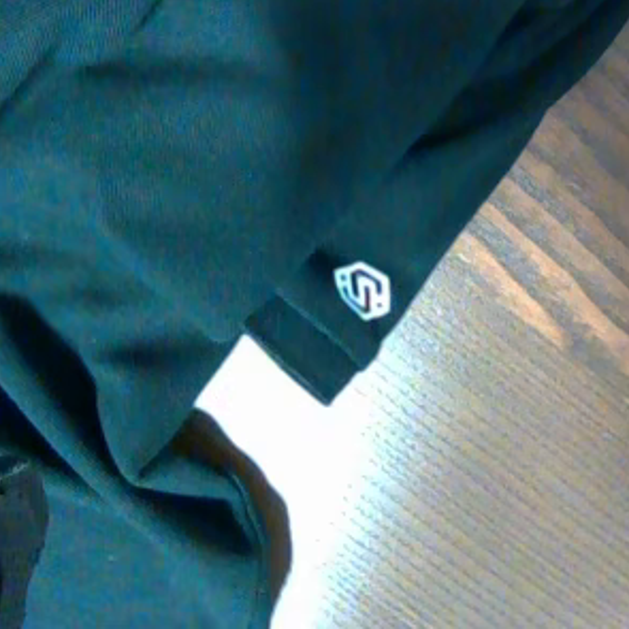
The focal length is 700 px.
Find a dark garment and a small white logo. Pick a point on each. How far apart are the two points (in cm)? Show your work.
Dark garment: at (92, 139), depth ≈ 18.0 cm
Small white logo: at (363, 291), depth ≈ 20.5 cm
Difference across the image ≈ 8.1 cm
Depth difference = 20.5 - 18.0 = 2.5 cm
Total distance = √(difference across the image² + depth difference²) = √(8.1² + 2.5²) = 8.5 cm
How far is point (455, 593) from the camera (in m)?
0.227
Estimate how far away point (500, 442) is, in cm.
22.1
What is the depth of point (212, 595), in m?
0.207
